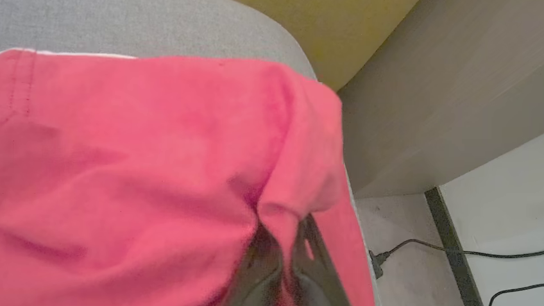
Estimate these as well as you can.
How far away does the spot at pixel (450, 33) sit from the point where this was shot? That's 18.3 inches.
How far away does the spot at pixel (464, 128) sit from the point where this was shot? The depth is 18.8 inches.
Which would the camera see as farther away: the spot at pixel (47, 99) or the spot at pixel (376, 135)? The spot at pixel (376, 135) is further.
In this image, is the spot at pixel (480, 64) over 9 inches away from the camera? yep
